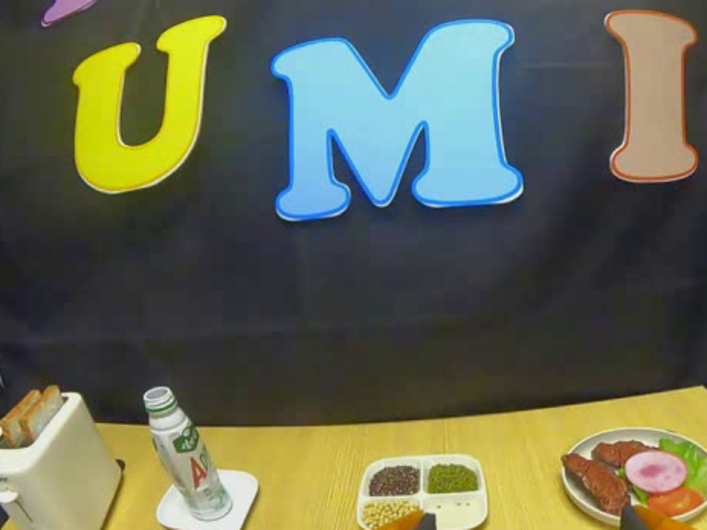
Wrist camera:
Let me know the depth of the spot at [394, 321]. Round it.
76 cm.
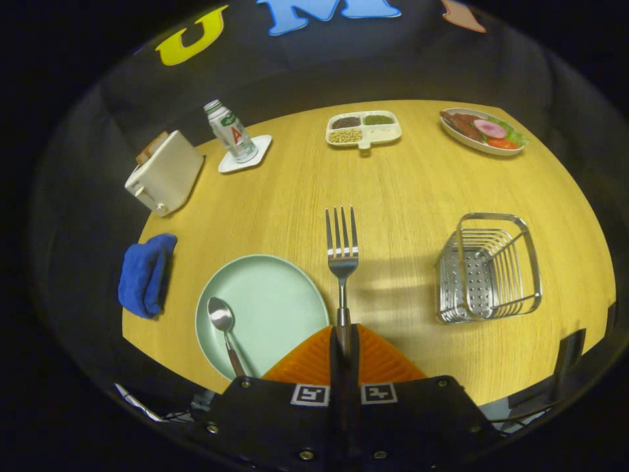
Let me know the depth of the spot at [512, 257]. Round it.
19 cm.
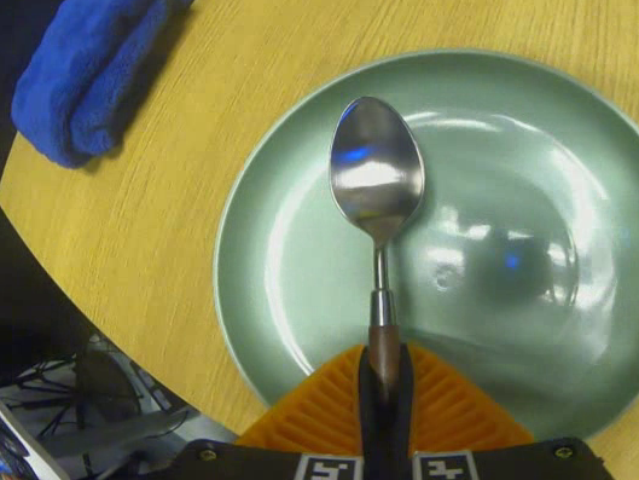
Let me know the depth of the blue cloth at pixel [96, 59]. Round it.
21 cm.
